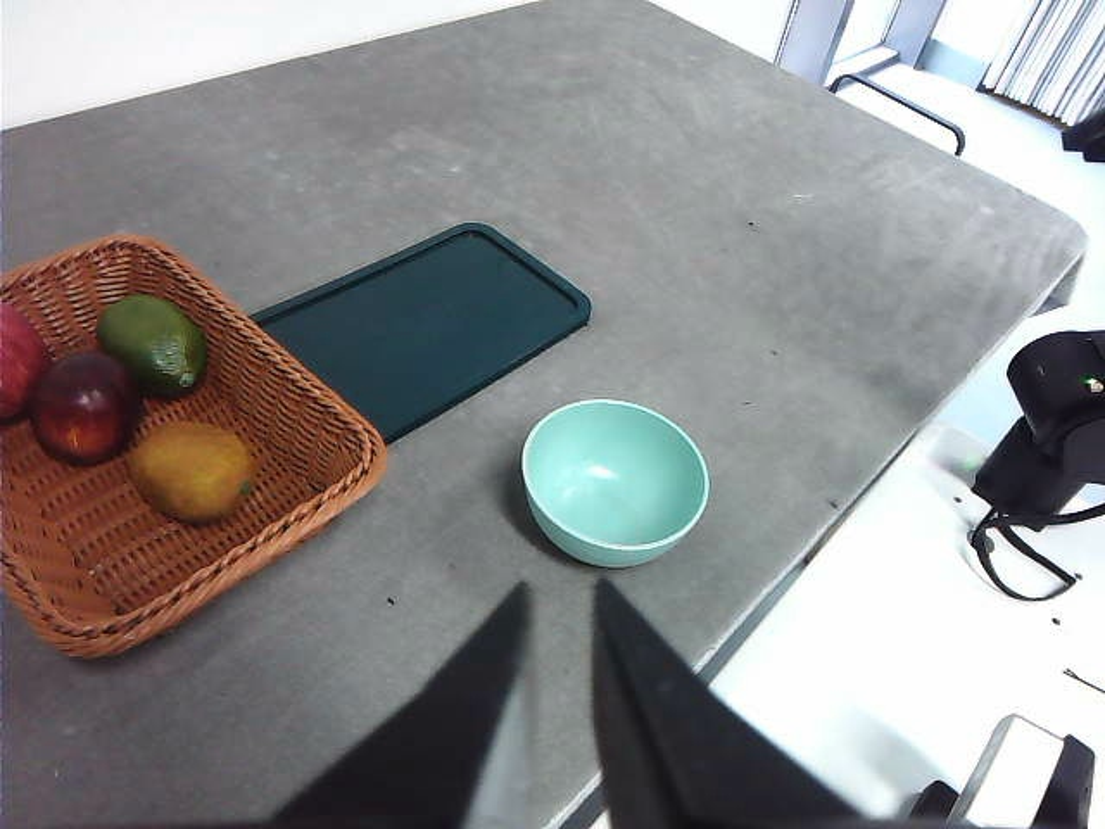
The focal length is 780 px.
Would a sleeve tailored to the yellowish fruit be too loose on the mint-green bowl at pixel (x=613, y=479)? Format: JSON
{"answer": "no"}
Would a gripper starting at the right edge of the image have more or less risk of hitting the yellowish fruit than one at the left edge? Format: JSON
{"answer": "less"}
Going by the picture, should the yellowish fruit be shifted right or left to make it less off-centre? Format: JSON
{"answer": "right"}
